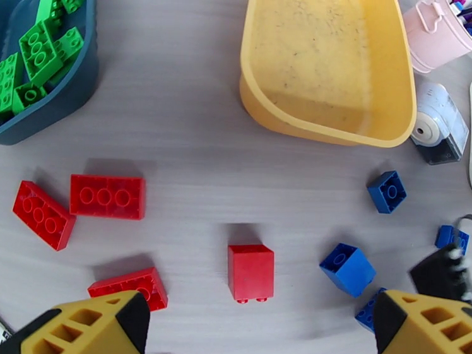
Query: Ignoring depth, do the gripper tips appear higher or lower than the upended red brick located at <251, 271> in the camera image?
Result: lower
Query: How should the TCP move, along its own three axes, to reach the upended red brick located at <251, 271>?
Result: 0.003 metres left / 0.061 metres down / 0.085 metres forward
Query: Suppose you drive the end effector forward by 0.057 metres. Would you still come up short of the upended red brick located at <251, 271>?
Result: yes
